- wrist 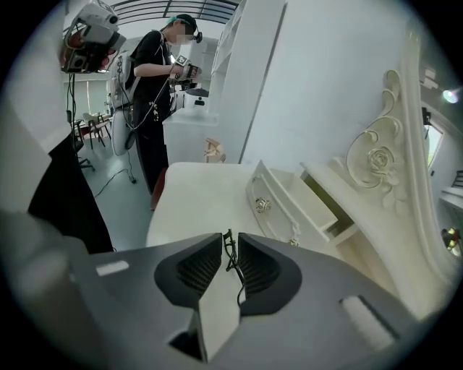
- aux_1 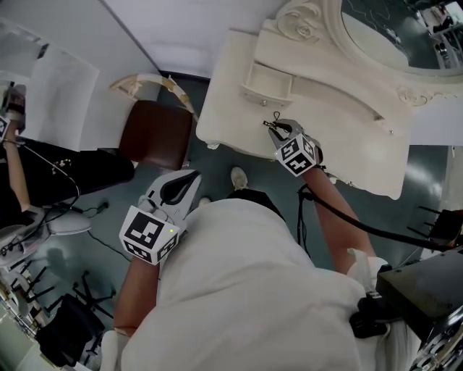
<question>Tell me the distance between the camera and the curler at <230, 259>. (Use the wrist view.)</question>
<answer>approximately 14.5cm</answer>
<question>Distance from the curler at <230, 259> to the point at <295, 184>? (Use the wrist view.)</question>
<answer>approximately 23.1cm</answer>
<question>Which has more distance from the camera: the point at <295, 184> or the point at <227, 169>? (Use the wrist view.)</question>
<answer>the point at <227, 169></answer>
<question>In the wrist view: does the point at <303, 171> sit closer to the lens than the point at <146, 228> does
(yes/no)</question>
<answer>yes</answer>
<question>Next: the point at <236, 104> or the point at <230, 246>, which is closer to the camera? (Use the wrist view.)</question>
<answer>the point at <230, 246></answer>
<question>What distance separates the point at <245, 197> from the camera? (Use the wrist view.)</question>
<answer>approximately 25.0cm</answer>
